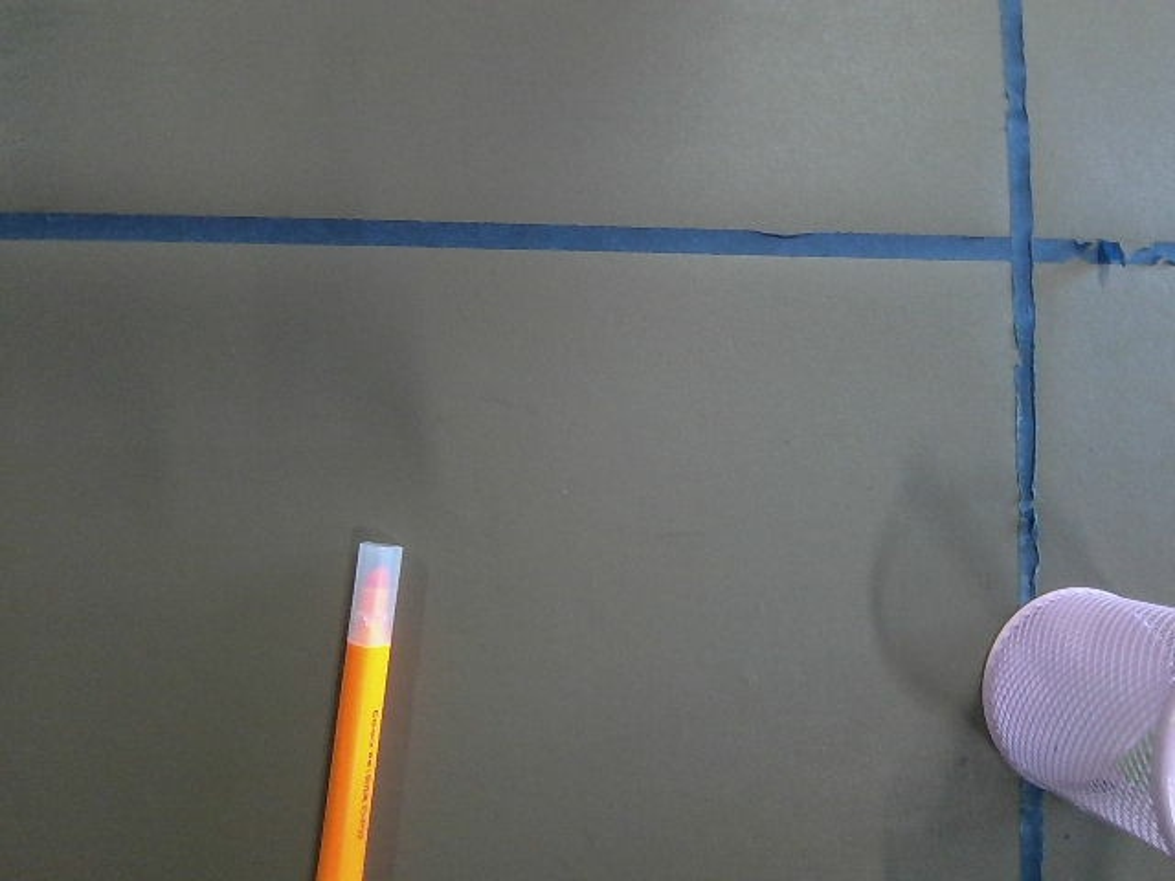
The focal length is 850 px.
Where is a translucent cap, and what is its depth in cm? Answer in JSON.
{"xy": [377, 569], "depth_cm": 31.0}
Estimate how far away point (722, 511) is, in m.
0.331
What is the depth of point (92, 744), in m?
0.303
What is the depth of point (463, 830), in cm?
31.5
